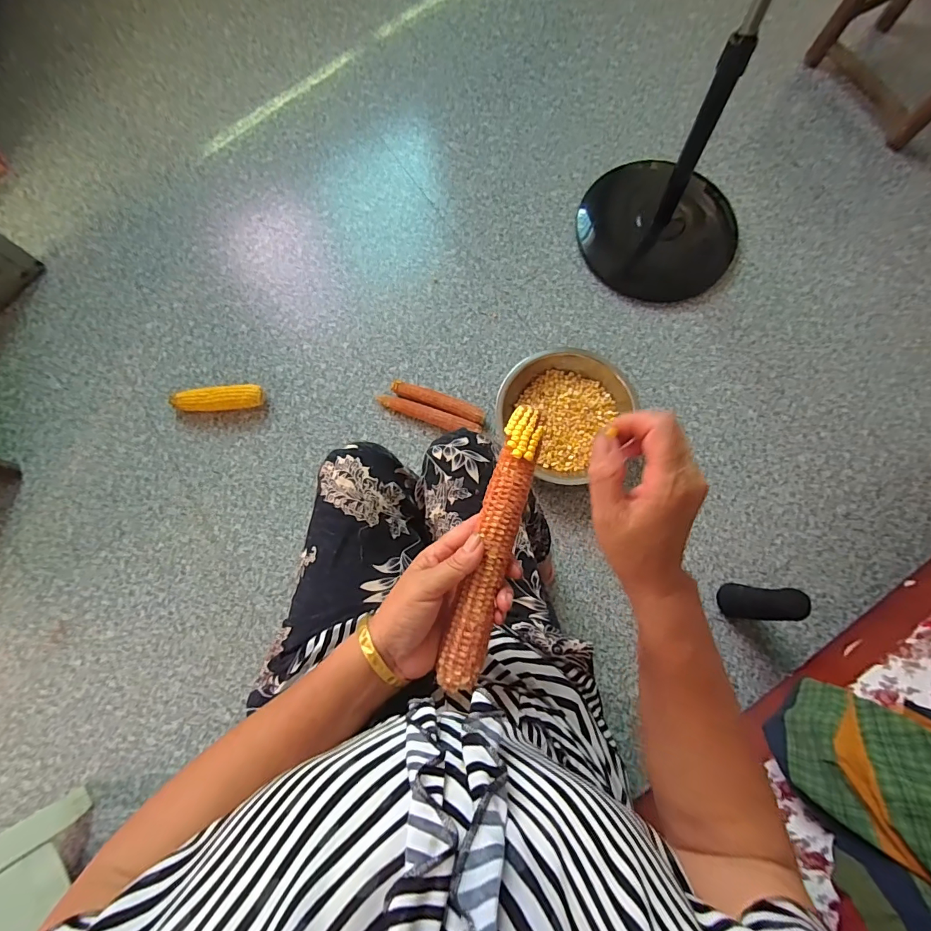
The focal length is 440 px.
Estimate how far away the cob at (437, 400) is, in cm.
93.8
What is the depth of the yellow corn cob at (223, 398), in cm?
93.3
